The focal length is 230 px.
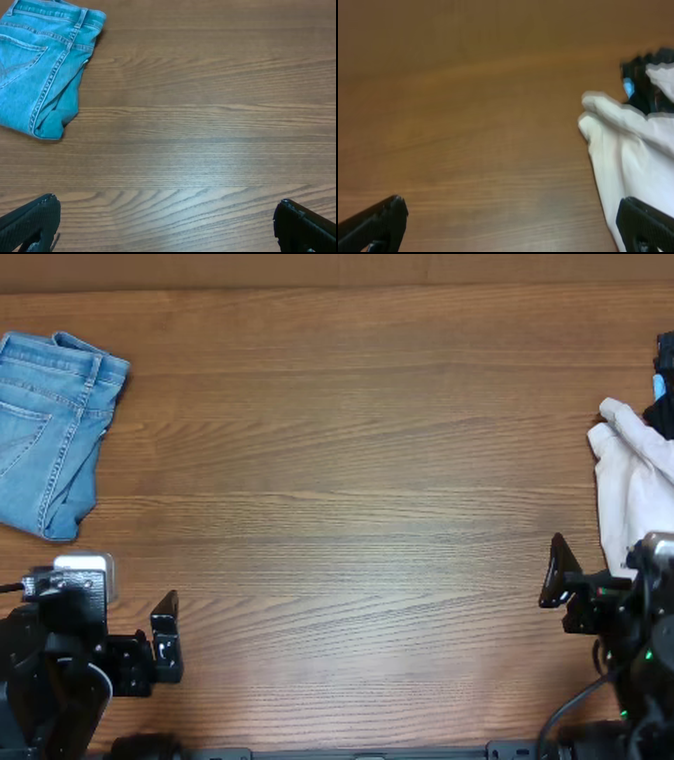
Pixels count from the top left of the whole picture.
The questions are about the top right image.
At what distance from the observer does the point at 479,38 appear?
1.933ft

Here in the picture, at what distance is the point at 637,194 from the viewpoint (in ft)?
0.930

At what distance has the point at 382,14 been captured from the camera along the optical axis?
21.23 inches

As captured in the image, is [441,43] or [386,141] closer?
[386,141]

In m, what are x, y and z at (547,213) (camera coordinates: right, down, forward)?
(0.059, 0.124, 0.318)

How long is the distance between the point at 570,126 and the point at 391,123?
384 millimetres

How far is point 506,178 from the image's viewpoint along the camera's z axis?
368 millimetres

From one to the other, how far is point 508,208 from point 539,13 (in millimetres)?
459

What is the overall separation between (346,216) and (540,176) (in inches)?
12.43

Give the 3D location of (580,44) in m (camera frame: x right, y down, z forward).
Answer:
(0.206, -0.221, 0.613)

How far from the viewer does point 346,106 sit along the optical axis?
0.586 meters

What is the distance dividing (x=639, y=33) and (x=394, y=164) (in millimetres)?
670

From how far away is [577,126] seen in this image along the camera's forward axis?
420 millimetres

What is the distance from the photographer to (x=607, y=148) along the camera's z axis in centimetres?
35.6

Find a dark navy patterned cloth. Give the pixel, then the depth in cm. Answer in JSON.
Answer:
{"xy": [645, 78], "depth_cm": 44.8}

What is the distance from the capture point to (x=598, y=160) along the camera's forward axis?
13.65 inches

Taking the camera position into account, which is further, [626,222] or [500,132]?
[500,132]

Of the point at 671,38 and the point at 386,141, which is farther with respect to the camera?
the point at 671,38
